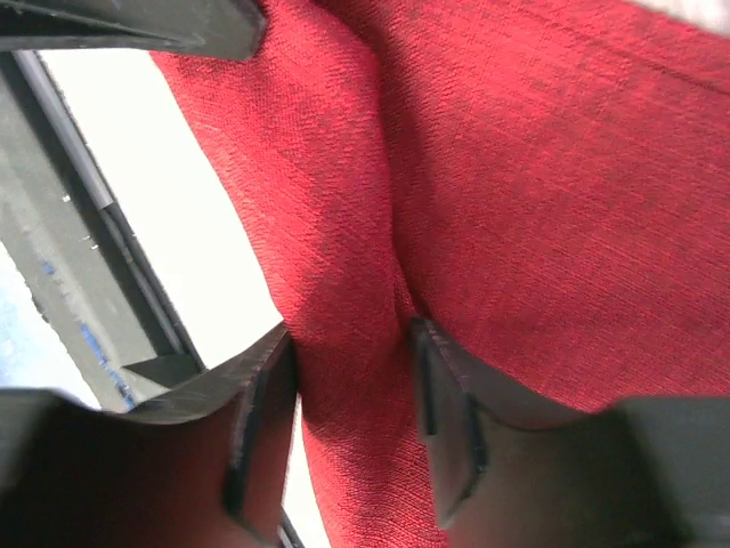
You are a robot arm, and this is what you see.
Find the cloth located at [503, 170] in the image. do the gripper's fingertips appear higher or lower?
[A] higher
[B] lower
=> B
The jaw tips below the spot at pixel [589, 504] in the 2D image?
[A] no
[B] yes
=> A
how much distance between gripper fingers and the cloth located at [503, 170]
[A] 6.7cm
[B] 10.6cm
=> A
